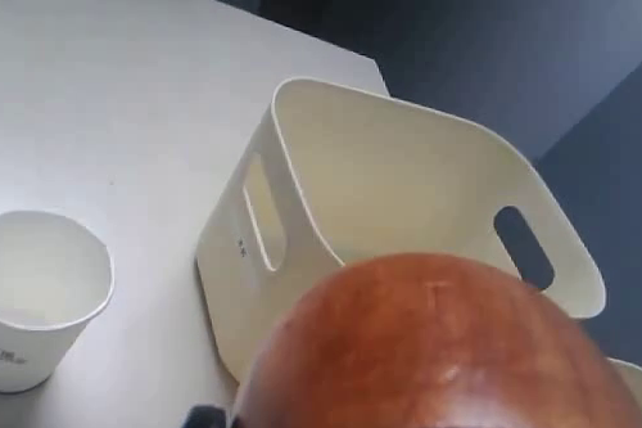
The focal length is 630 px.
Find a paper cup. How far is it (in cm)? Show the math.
Location: (35, 273)
Edge pixels: (35, 211), (35, 384)
Size in the image = 384 − 211 = 173 px
Real size ≈ 9.5 cm
Depth = focal length × real size / size in the image = 630 × 9.5 / 173 = 34.6 cm
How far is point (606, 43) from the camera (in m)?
0.943
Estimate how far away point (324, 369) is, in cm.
9.1
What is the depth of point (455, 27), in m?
1.288
